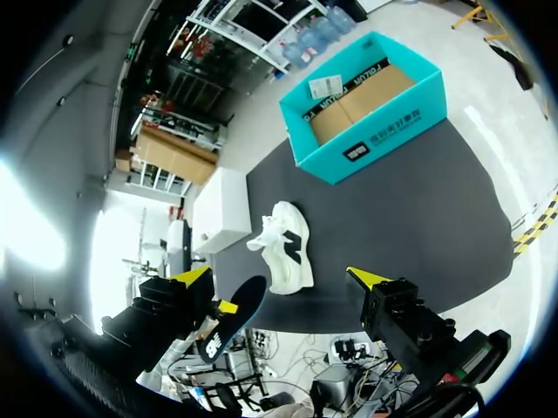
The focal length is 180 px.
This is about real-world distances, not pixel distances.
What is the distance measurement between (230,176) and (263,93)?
2554mm

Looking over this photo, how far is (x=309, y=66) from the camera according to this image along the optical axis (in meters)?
1.966

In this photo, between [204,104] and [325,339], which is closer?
[325,339]

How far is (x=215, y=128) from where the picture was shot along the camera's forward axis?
11.196 ft

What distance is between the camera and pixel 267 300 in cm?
61.6

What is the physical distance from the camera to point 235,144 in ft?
9.745

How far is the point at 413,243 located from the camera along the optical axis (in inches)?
12.66

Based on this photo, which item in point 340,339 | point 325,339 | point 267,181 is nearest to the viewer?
point 267,181

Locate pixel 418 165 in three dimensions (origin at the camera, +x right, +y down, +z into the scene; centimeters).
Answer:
(32.4, -9.3, 33.9)

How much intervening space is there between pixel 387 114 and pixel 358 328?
0.496 m

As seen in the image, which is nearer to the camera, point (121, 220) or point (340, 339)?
point (340, 339)

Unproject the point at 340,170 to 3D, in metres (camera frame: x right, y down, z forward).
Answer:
(0.154, -0.091, 0.450)

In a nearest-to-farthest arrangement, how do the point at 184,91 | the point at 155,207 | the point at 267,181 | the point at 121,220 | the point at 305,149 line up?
the point at 305,149
the point at 267,181
the point at 121,220
the point at 184,91
the point at 155,207

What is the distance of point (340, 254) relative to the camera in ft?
1.491

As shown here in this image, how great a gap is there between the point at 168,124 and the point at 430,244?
12.378 ft

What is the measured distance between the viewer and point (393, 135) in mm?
341

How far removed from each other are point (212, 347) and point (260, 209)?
0.549m

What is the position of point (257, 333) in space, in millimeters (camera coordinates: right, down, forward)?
(-248, 1399, 1645)

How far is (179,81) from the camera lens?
11.291 ft

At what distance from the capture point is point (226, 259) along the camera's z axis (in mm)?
891

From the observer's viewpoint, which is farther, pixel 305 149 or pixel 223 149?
pixel 223 149

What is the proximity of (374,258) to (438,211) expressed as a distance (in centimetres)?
18.8

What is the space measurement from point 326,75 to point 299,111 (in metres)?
0.169
